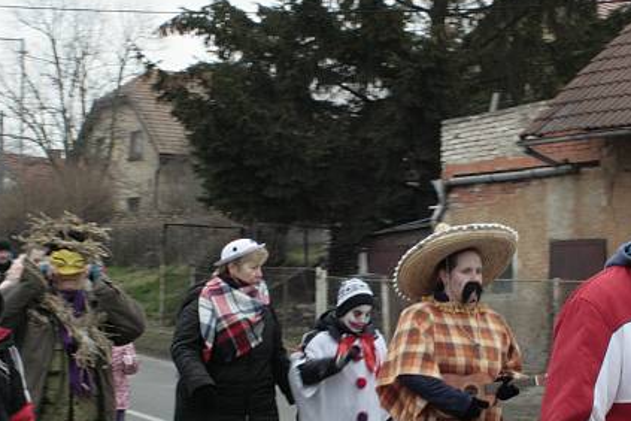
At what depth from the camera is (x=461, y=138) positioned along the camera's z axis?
21.3 metres

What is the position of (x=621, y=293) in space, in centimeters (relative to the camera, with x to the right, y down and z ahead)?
(76, 20, 308)

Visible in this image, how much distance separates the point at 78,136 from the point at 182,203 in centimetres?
533

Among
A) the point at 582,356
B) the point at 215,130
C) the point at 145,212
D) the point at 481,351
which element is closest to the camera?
the point at 582,356

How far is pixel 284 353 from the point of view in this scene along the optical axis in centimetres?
730

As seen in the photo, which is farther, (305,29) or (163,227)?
(163,227)

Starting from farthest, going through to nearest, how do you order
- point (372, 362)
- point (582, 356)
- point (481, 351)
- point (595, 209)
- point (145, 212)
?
point (145, 212) > point (595, 209) > point (372, 362) > point (481, 351) > point (582, 356)

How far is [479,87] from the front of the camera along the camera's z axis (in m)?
23.5

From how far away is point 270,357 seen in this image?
719cm

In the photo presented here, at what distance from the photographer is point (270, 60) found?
2285 centimetres

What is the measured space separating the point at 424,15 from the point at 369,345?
16.6 meters

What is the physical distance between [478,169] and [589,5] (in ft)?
15.1

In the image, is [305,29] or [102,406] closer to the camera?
[102,406]

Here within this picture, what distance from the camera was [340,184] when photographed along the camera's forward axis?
75.3 ft

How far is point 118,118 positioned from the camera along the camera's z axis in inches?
2155

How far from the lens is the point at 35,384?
6.31 meters

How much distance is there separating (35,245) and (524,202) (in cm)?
1426

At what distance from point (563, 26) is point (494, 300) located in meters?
7.24

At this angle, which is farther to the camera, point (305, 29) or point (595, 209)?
point (305, 29)

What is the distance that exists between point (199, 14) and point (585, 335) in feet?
67.2

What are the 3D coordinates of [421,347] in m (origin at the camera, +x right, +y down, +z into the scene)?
(0.49, 0.63, 5.80)

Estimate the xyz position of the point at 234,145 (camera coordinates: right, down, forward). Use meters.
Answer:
(-1.37, -1.11, 21.98)

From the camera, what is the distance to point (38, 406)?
6.32 m
